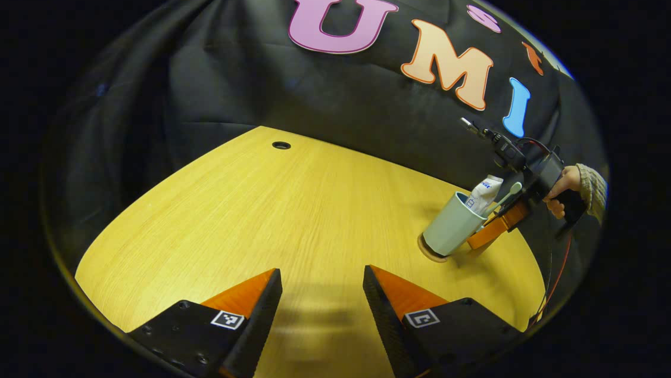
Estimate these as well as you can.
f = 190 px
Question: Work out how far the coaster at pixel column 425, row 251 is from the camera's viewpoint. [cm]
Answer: 28.3

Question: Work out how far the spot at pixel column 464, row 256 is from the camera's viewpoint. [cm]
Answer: 30.0

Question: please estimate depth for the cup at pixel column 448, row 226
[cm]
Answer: 25.5

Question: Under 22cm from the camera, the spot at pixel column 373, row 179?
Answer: No

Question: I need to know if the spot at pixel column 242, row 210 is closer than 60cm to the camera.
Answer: Yes

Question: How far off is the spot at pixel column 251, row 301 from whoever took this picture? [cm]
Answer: 8.5

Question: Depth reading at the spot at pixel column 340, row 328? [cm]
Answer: 14.8

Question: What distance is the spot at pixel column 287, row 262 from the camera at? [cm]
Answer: 20.7

